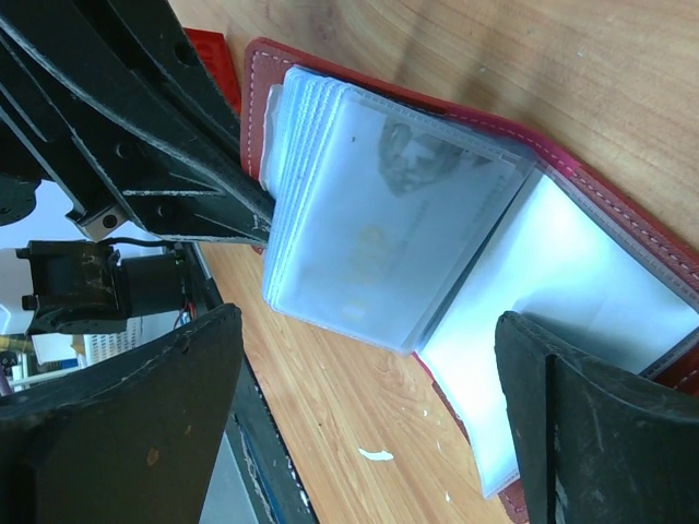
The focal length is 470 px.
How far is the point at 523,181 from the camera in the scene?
131mm

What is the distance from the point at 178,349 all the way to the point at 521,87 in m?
0.118

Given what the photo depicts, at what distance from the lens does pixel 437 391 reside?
18.9 centimetres

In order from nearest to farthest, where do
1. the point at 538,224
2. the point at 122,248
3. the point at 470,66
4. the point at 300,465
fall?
the point at 538,224, the point at 470,66, the point at 300,465, the point at 122,248

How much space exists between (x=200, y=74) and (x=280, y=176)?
5.4 cm

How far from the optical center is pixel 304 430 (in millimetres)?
317

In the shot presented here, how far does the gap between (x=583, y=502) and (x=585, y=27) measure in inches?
4.43

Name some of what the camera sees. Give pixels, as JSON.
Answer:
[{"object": "clear plastic sleeves", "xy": [388, 236]}]

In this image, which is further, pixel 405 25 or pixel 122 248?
pixel 122 248

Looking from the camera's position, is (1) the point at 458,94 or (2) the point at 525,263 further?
(1) the point at 458,94

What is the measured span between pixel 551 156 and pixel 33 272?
17.55 inches

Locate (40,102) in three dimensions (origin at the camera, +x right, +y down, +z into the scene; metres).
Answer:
(-0.105, -0.055, 0.167)

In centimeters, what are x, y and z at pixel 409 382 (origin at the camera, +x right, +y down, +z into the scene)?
(2.7, 5.3, 20.6)

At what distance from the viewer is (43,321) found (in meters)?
0.428

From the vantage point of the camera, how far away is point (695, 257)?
0.100 m

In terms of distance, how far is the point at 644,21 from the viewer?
104 mm

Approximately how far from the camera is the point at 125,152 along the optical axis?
18.3cm

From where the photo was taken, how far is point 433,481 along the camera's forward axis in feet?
0.653
